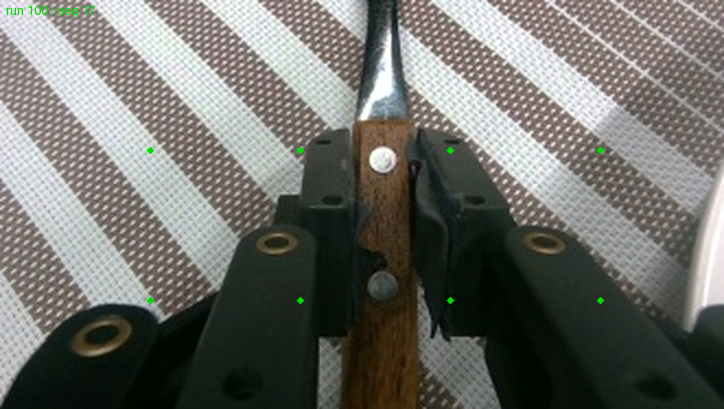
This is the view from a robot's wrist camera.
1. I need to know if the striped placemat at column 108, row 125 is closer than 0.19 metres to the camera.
Yes
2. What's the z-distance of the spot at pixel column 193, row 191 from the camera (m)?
The spot at pixel column 193, row 191 sits about 0.112 metres away.
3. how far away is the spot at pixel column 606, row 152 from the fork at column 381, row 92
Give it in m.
That's roughly 0.056 metres.
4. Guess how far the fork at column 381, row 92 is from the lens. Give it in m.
About 0.104 metres from the camera.
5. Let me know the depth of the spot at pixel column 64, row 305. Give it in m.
Roughly 0.104 metres from the viewpoint.
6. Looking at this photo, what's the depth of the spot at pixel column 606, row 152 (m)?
0.113 metres or so.
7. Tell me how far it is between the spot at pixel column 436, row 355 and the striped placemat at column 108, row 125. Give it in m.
My estimate is 0.096 metres.
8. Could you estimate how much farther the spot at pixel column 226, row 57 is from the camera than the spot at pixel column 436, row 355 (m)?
The spot at pixel column 226, row 57 is farther by 0.030 metres.
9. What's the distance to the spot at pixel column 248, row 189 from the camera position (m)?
It's 0.112 metres away.
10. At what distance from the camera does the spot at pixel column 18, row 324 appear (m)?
0.103 metres, roughly.
